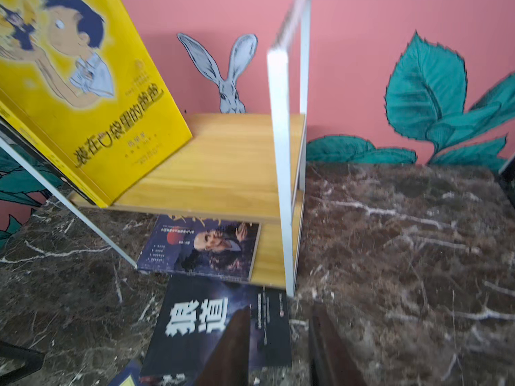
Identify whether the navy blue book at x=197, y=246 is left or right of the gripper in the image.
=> Left.
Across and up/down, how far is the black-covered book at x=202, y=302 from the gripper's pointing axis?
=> Left: 122 mm, then down: 245 mm.
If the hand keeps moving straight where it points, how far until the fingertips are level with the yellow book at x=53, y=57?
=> Approx. 186 mm.
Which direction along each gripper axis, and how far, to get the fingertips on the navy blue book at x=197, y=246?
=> Left: 140 mm, then down: 186 mm, then forward: 268 mm.
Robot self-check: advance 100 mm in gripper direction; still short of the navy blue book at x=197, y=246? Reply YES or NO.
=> YES.
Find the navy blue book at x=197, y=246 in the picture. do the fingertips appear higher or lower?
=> Lower.
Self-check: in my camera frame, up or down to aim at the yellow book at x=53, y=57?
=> Up.
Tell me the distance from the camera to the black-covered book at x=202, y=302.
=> Approx. 387 mm.
